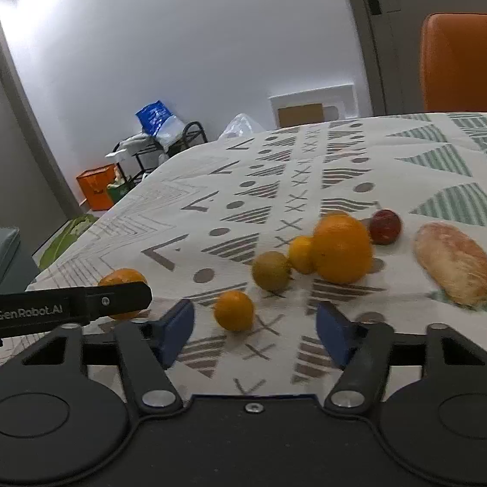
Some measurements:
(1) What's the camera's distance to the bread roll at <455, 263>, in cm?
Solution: 16.6cm
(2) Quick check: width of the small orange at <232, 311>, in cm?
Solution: 2.5cm
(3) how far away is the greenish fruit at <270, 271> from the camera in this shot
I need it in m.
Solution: 0.208m
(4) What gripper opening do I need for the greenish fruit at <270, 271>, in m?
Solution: 0.027m
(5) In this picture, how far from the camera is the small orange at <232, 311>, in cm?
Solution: 18.7cm
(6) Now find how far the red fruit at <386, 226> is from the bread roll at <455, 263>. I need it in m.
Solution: 0.060m
